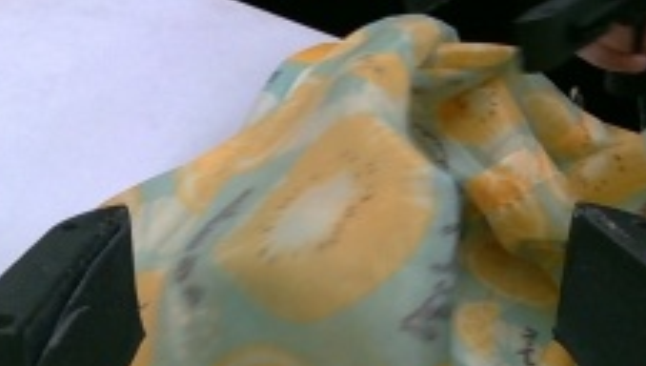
Q: Point (92, 250) — depth? Reply in plain English.
A: Maybe 0.081 m.
Q: Between point (104, 187) and point (70, 295), which is further from where the shot was taken? Reply in plain English.
A: Point (104, 187), it's more distant.
Q: Tell me how far it is between point (175, 38) and point (70, 295). Reply in plain English.
A: They're about 0.409 m apart.
Q: Depth reading at point (553, 12)? Reply in plain English.
A: 0.229 m or so.
Q: Estimate how far from the lens point (115, 110) is. Reply in plain English.
A: Roughly 0.373 m.
Q: How far is point (92, 250) to point (115, 110)? Reply in plain English.
A: It comes to 0.313 m.
Q: is point (175, 38) more distant from the lens than point (513, 58)
A: Yes
Q: Find the real distance, not the image one, between point (513, 58) and point (553, 12). Reply in plain English.
A: That's roughly 0.027 m.
